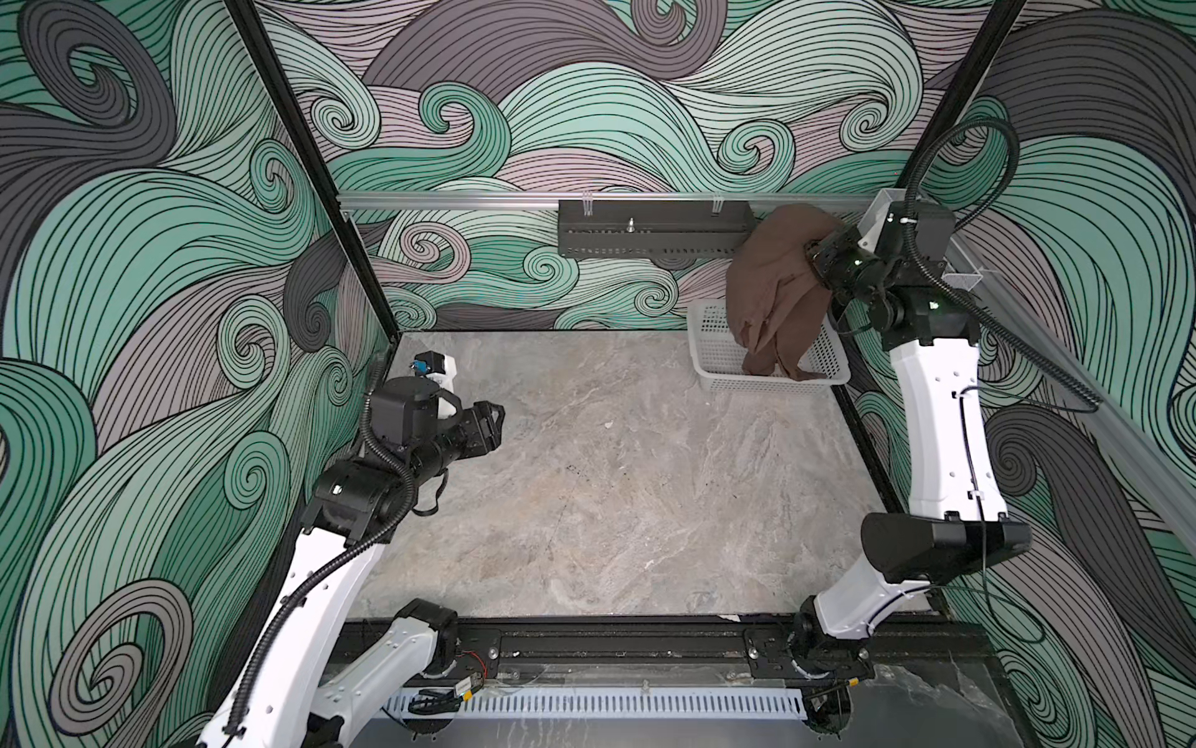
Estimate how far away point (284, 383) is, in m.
0.845
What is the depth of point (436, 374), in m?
0.576
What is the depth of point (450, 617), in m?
0.670
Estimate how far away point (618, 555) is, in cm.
86.5
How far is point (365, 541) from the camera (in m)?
0.404
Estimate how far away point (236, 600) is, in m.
0.722
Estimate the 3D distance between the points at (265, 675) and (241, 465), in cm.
48.8
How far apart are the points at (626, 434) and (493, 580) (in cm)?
40.9
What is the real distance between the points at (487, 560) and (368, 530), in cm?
48.7
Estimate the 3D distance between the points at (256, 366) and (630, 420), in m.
0.743
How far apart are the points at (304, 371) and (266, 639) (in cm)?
65.2
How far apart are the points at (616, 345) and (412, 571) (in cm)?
71.2
